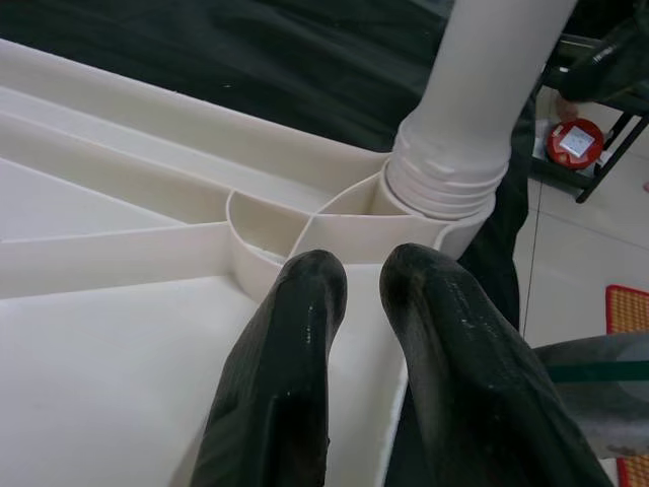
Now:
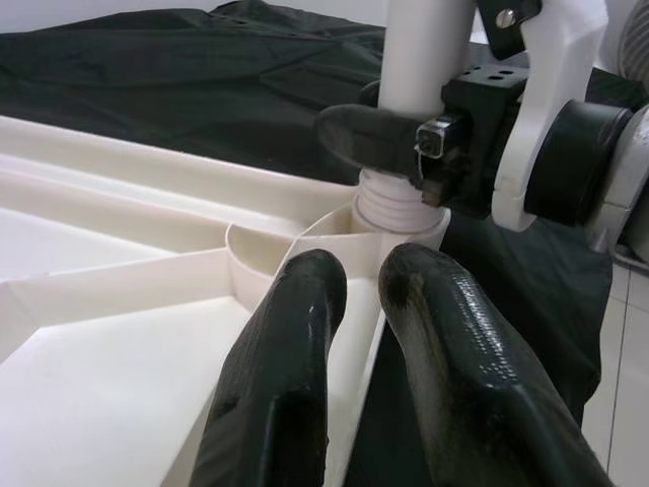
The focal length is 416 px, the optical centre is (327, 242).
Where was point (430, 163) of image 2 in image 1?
moved
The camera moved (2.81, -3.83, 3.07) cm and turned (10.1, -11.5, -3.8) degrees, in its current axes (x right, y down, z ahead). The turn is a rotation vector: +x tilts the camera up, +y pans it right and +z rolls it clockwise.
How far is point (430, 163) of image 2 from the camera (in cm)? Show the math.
Same point in image 1: it moved, so can't triangulate
Depth by eye ~ 15.8 cm
